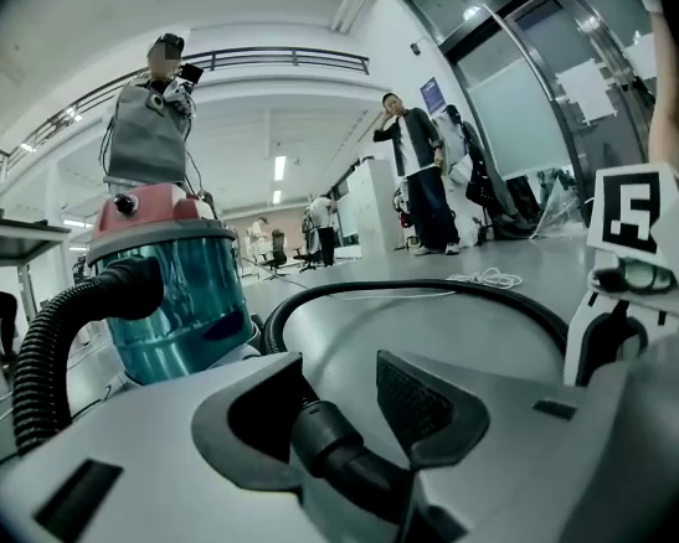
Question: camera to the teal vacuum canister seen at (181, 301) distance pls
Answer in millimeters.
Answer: 238 mm

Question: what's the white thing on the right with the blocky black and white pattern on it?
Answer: it's a square visual marker, like the kind used for tracking.

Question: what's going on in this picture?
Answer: a gripper is at the end of a black hose in a bright indoor workspace, with a vacuum cleaner on the left and a few people standing in the background.

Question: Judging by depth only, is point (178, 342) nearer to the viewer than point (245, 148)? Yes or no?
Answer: yes

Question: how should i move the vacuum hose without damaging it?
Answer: lift gently, avoid kinking it

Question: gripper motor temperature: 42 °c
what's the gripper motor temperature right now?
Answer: the gripper motor is at 42 °c.

